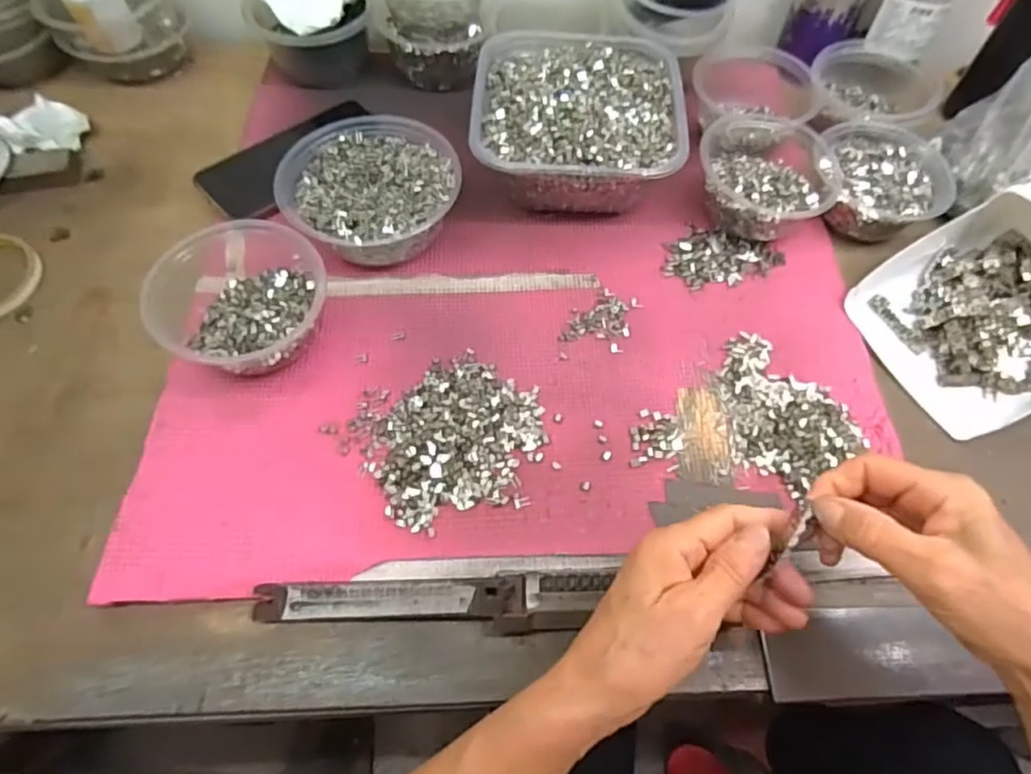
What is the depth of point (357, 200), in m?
0.484
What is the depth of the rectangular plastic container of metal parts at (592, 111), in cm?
55.6
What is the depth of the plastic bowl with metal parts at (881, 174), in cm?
56.3
